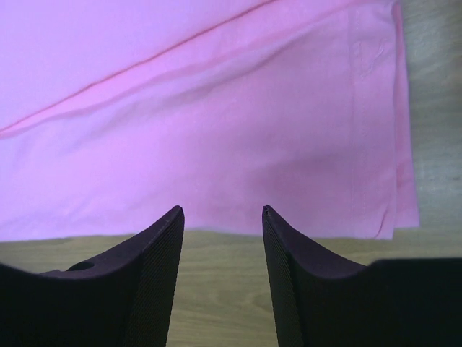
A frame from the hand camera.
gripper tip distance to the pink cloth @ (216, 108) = 2.9 inches
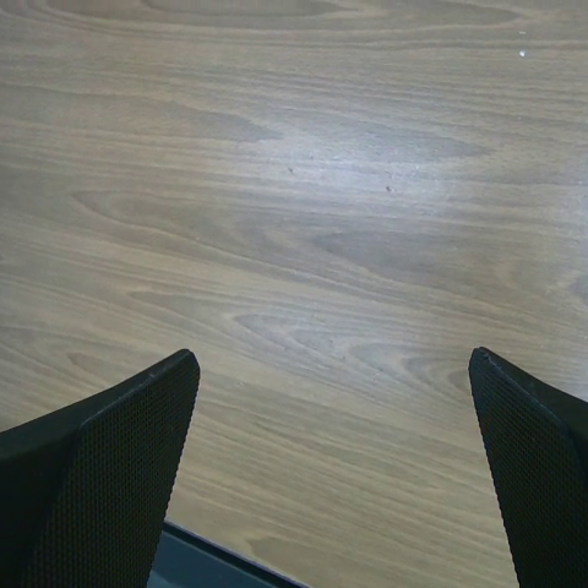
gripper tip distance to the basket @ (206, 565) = 12.8 inches
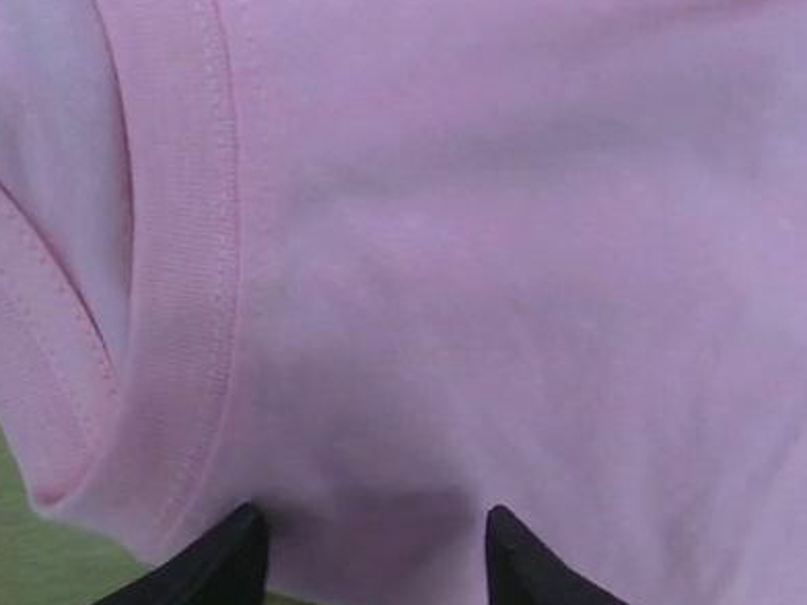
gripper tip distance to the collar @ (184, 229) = 2.4 inches
